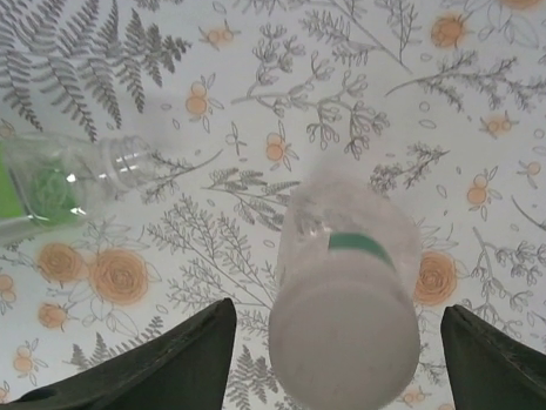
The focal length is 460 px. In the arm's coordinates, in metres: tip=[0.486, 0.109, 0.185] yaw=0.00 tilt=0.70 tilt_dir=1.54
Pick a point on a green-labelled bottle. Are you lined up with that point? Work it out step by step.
Green-labelled bottle: pixel (35, 190)
Spot straight below the gripper: (337, 312)
Error right in the image ≈ -0.165 m
Error up in the image ≈ 0.035 m
Image right, in the arm's axes = (cos(yaw), sin(yaw)) = (cos(0.00), sin(0.00)) = (1.000, 0.000)
Image up, in the arm's axes = (-sin(yaw), cos(yaw)) = (0.000, 1.000)
Move = error right * image right + error up * image up = -0.165 * (1.000, 0.000) + 0.035 * (0.000, 1.000) = (-0.165, 0.035) m
Target = tip + move = (0.486, 0.109) + (-0.165, 0.035) = (0.321, 0.144) m
Length of the move = sqrt((-0.165)^2 + 0.035^2) = 0.169 m
Lined up (within 0.02 m)? 0.169 >= 0.02, so no
